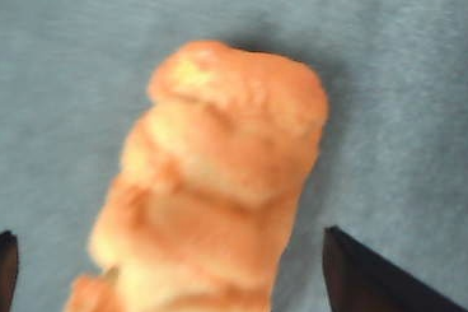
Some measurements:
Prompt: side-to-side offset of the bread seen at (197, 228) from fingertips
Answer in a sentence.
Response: The side-to-side move that centers the gripper on the bread seen at (197, 228) is 0.3 inches to the right.

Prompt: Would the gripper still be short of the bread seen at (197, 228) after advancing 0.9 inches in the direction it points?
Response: Yes.

